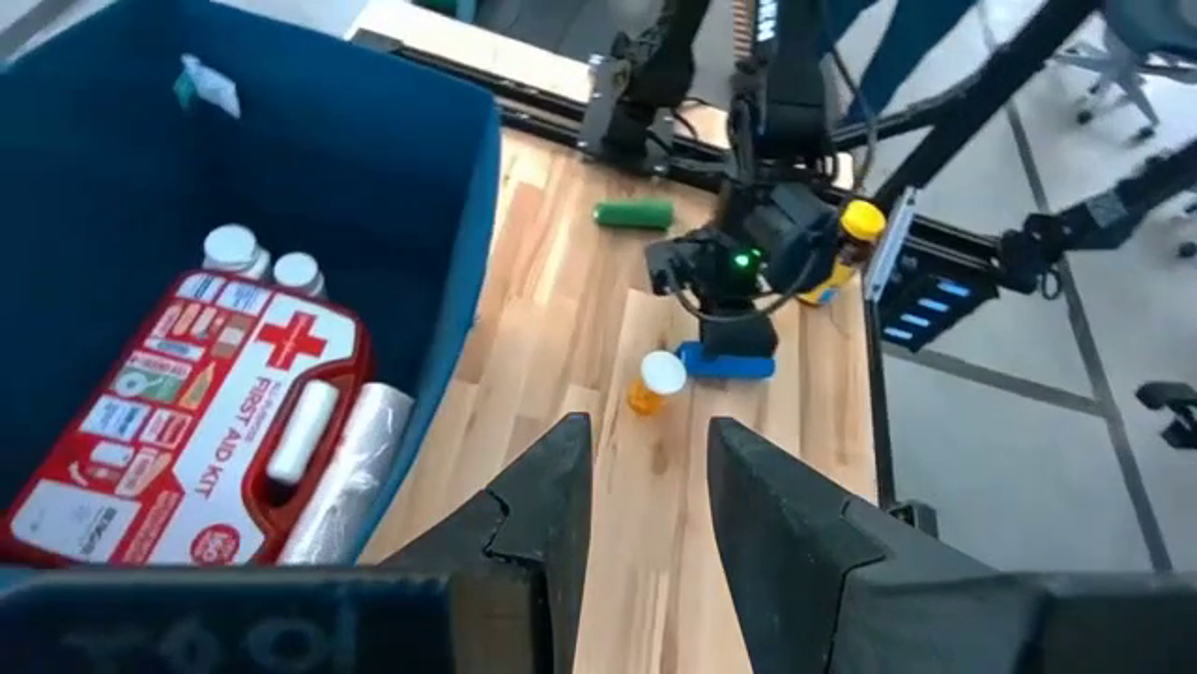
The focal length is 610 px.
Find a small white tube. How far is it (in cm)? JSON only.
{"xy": [305, 427], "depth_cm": 46.5}
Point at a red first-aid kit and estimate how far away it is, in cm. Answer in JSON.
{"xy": [152, 493], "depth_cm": 41.3}
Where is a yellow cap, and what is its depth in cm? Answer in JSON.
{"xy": [863, 218], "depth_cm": 70.7}
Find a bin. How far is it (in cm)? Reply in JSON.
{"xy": [350, 167], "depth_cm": 52.4}
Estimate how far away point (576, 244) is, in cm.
74.8
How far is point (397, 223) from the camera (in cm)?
56.5
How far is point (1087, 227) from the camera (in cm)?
77.3
